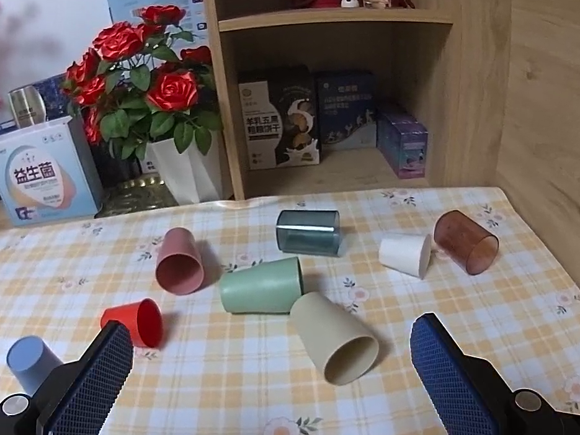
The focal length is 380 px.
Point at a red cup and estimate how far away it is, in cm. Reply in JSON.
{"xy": [141, 317], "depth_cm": 46.7}
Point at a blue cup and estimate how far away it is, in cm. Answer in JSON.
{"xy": [31, 359], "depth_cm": 33.8}
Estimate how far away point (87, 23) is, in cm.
86.4
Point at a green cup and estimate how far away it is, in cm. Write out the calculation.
Pixel: (268, 287)
Edges: (221, 297), (301, 283)
Apparent size = sqrt((301 - 221)**2 + (297 - 283)**2) = 81 px
Real size ~ 10.7 cm
Distance = focal length * real size / apparent size = 380 * 10.7 / 81 = 50.2 cm
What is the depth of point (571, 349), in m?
0.37
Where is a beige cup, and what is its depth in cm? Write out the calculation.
Pixel: (327, 342)
Edges: (308, 353), (355, 318)
Apparent size = sqrt((355 - 308)**2 + (353 - 318)**2) = 59 px
Real size ~ 6.5 cm
Distance = focal length * real size / apparent size = 380 * 6.5 / 59 = 41.9 cm
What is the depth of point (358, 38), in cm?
89.0
